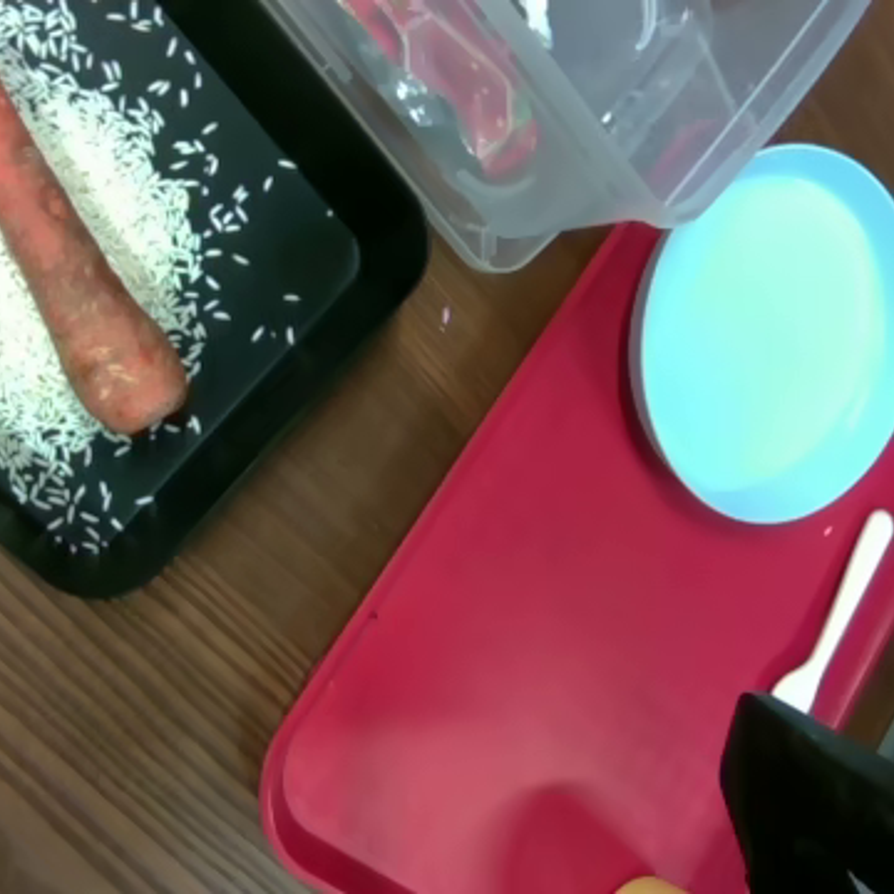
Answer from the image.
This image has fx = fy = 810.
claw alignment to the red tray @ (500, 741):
Right: 0.08 m / down: 0.21 m
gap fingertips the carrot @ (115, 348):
0.19 m
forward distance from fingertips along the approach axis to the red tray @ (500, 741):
0.21 m
